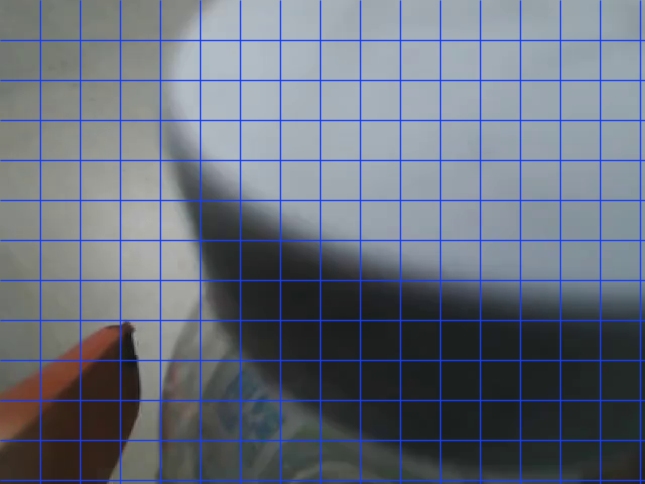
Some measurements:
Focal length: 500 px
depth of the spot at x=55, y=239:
11.3 in
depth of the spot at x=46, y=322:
10.1 in
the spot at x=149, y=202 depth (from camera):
12.1 in
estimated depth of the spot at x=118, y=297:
10.4 in
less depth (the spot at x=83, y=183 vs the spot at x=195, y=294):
the spot at x=195, y=294
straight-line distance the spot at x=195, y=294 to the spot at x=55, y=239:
3.6 in
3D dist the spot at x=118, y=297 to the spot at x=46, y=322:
1.4 in
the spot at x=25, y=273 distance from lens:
10.7 in
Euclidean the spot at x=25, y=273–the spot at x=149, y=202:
3.0 in
